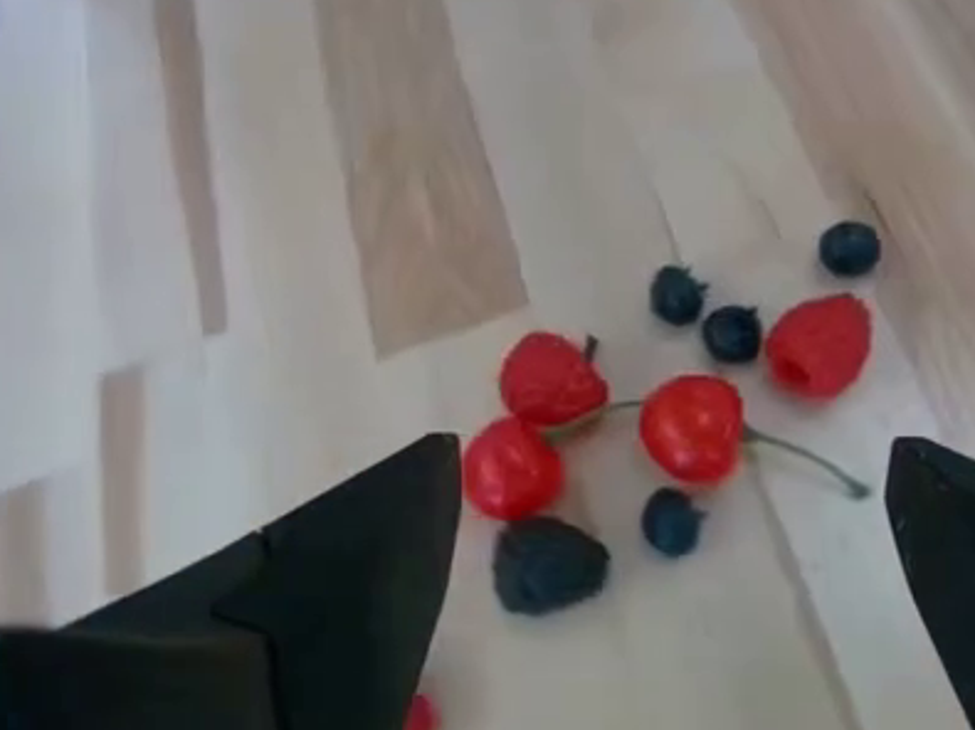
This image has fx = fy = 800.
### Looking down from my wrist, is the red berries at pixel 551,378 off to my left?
Yes

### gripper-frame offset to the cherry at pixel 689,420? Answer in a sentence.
Shift 0.9 cm right, 2.8 cm down and 6.8 cm forward.

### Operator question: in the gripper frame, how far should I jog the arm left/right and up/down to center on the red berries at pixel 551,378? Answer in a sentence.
Move 2.3 cm left and 2.4 cm down.

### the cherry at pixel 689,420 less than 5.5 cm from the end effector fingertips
No

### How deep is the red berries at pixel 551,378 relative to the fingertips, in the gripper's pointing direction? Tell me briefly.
Around 8.1 cm forward.

